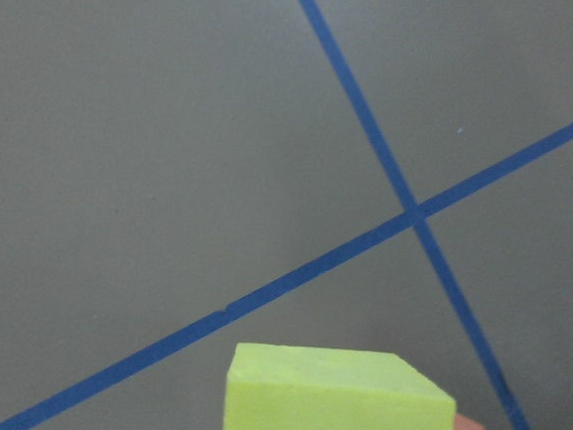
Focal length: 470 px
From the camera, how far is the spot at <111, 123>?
About 277 mm.
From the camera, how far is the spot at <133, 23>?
About 288 mm.
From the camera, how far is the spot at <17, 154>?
About 266 mm.
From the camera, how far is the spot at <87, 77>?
About 279 mm.
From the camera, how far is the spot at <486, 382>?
About 290 mm.
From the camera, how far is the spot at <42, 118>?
About 271 mm.
